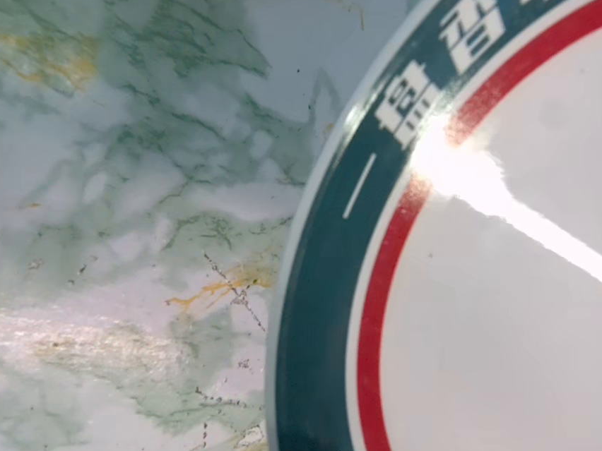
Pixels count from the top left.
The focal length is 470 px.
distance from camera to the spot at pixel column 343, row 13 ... 15.4 centimeters
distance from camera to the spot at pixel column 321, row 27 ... 15.1 centimeters
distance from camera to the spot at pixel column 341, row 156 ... 7.7 centimeters
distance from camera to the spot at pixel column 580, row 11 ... 8.1 centimeters
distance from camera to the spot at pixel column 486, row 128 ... 8.6 centimeters
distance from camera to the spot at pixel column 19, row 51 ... 10.8 centimeters
